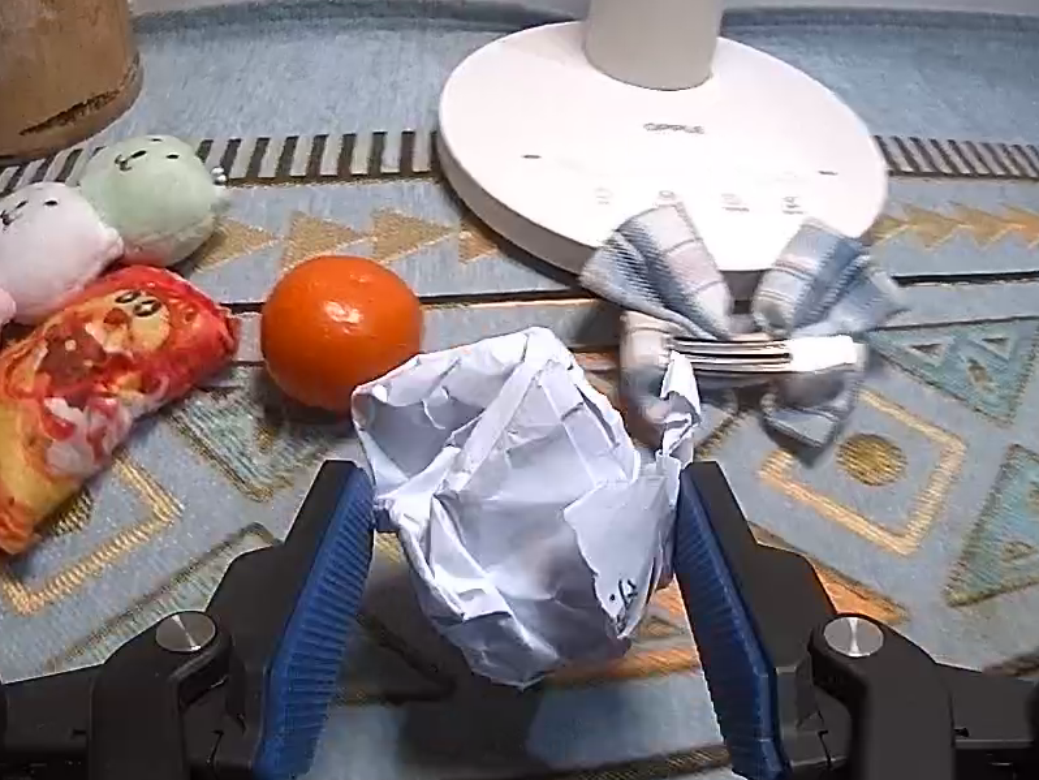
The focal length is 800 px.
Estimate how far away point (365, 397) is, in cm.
12.1
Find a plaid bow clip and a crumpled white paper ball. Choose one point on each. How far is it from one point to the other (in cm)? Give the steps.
Plaid bow clip: at (740, 326), depth ≈ 20.4 cm
Crumpled white paper ball: at (525, 515), depth ≈ 10.6 cm
Gap in the image plane ≈ 6.1 cm
Depth gap = 20.4 - 10.6 = 9.8 cm
Distance = √(gap in the image plane² + depth gap²) = √(6.1² + 9.8²) = 11.5 cm
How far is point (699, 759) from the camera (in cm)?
13.0
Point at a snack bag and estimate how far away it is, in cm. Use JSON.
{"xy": [82, 404], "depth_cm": 15.9}
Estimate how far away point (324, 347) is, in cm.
17.1
